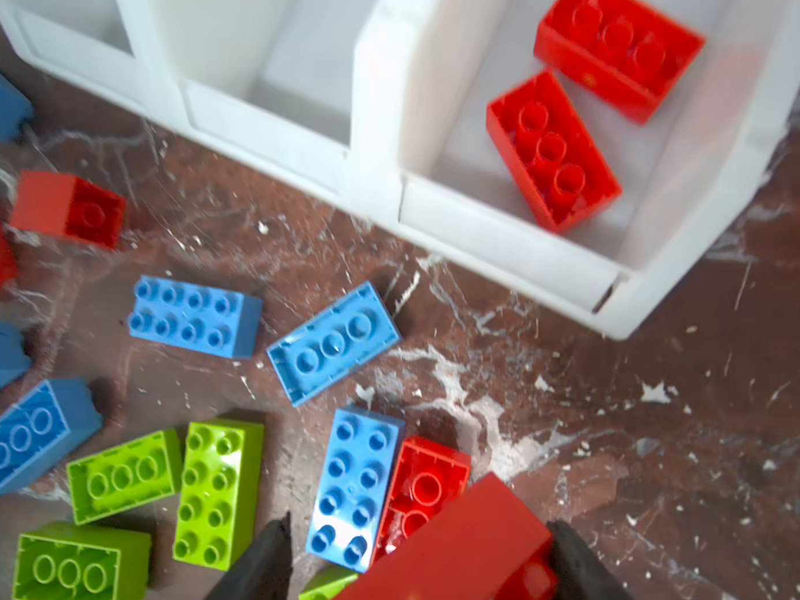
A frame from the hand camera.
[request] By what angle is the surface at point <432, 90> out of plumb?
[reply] 1°
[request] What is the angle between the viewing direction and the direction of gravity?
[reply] 15°
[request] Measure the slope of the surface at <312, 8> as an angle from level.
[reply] 0°
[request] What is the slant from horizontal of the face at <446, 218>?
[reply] 42°
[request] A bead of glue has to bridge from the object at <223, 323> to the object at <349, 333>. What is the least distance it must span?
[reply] 0.011 m
